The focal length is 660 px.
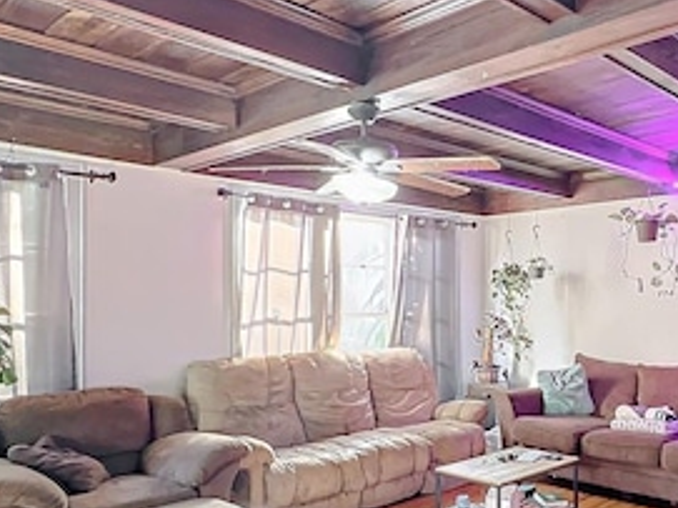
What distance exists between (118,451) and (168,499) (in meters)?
0.61

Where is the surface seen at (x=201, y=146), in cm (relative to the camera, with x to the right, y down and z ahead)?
(-70, -58, 401)

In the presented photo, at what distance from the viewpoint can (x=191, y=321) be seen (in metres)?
4.78

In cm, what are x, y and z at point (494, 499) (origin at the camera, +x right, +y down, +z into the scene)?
(88, 139, 353)

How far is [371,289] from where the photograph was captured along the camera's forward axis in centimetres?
574

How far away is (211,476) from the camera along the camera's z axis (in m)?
3.62

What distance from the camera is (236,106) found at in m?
3.66

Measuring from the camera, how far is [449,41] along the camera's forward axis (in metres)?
2.47

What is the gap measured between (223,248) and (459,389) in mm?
2604

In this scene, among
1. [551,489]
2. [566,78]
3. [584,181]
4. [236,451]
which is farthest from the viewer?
[584,181]

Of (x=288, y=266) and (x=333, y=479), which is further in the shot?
(x=288, y=266)

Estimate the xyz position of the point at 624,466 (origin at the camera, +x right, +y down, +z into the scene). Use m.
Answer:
(1.96, 1.47, 4.15)

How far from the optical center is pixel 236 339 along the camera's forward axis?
4944mm

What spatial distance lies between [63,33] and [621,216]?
4.05m

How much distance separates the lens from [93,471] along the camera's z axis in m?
3.61

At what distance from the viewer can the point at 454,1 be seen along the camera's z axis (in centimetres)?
238

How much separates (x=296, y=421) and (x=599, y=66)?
3080 mm

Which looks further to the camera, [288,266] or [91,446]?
[288,266]

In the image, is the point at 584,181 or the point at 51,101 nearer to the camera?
the point at 51,101

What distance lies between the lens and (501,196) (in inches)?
243

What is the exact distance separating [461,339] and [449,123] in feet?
9.14

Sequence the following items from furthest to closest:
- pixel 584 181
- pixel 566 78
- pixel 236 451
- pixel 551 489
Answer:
1. pixel 584 181
2. pixel 551 489
3. pixel 236 451
4. pixel 566 78

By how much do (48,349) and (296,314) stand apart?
5.47 feet
